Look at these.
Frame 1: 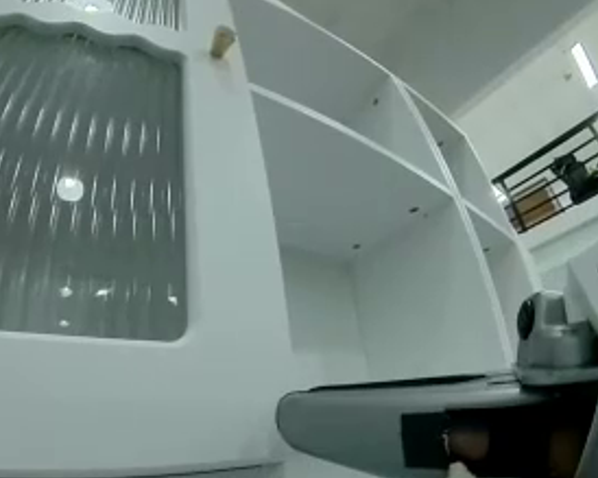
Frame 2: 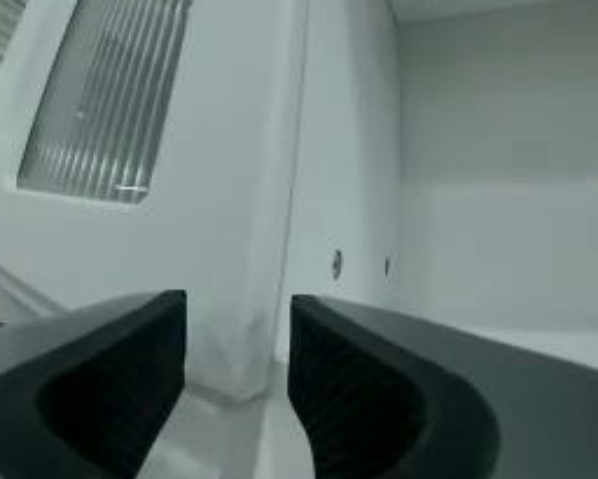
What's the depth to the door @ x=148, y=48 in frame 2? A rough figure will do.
175 mm.
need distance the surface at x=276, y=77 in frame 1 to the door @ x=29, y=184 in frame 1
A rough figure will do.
595 mm.
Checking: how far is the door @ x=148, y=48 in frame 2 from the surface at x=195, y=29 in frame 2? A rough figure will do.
56 mm.
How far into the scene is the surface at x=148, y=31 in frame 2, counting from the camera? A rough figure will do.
177 mm.
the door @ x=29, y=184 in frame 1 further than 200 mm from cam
No.
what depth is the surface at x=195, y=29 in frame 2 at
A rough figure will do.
140 mm.
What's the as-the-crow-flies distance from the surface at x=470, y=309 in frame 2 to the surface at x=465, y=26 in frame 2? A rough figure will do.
281 mm.
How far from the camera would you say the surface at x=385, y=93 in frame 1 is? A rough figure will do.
705 mm.
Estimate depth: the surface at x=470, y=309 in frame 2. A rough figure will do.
313 mm.
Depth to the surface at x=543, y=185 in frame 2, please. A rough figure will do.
290 mm.
